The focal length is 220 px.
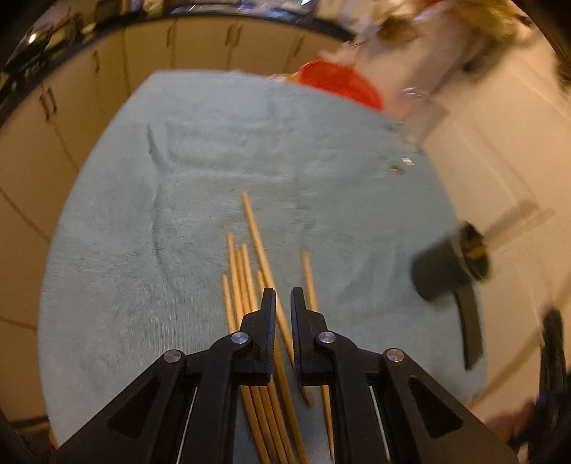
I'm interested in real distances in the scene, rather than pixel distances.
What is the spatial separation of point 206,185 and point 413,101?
1.618 feet

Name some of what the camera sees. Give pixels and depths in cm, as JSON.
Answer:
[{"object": "table", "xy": [143, 232], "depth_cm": 19.3}]

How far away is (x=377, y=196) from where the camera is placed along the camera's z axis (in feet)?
1.03

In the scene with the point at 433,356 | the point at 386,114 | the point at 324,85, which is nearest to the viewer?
the point at 433,356

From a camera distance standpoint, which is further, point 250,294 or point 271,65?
point 271,65

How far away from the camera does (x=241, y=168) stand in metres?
0.26

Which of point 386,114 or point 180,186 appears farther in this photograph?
point 386,114

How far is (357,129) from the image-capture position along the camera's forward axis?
0.39m

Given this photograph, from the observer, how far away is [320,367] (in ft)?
0.22

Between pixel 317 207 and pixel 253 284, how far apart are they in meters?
0.12

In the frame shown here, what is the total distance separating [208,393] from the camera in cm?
5.1

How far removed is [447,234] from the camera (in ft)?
1.10

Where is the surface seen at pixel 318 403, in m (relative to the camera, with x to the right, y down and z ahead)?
(0.034, 0.159, 0.166)

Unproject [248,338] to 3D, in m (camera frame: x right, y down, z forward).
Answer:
(-0.013, 0.039, 0.078)

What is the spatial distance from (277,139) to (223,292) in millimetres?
234

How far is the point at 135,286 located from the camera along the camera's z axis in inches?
6.66

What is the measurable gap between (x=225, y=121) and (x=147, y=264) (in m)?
0.24

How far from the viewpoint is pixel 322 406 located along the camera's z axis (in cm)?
16.5
